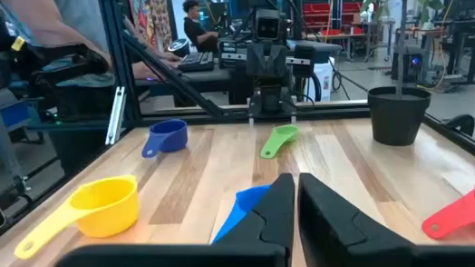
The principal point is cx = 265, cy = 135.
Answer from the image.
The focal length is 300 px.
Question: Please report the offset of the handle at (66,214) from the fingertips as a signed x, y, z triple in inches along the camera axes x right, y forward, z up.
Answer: (-9.6, 9.0, -2.8)

